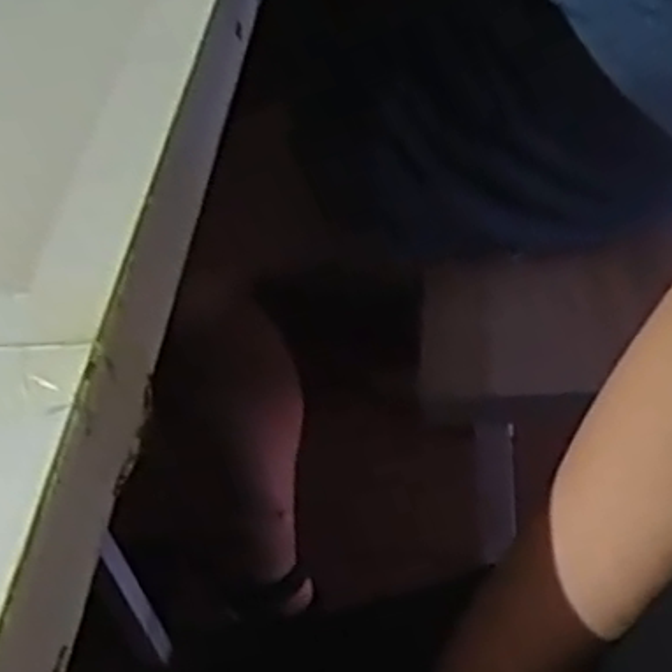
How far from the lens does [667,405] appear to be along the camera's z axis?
0.353 metres

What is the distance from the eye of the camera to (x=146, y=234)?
0.305 meters

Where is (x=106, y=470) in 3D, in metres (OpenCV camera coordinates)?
(-0.057, 0.034, 0.266)

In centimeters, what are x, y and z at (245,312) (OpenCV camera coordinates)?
(-6.9, -1.7, 82.6)

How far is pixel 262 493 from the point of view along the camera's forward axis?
90.0 centimetres

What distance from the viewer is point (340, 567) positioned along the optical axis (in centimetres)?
102.2

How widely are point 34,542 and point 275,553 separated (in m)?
0.717

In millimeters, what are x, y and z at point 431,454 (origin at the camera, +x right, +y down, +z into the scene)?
(103, 128, 1114)

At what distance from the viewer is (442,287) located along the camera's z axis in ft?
2.402

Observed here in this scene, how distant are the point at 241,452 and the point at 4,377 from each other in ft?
2.013

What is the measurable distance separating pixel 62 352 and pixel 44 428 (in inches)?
0.93

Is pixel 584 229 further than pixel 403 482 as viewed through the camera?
No

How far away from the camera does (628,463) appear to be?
348 mm

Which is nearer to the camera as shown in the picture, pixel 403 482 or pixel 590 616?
pixel 590 616

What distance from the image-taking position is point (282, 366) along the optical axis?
34.52 inches

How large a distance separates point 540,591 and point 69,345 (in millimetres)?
178

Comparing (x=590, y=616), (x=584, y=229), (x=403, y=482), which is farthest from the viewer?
(x=403, y=482)

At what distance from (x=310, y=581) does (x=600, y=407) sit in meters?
0.675

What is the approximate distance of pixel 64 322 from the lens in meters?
0.274

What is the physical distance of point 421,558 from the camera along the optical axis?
1.046m

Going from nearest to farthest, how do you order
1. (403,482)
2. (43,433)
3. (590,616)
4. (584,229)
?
(43,433) → (590,616) → (584,229) → (403,482)
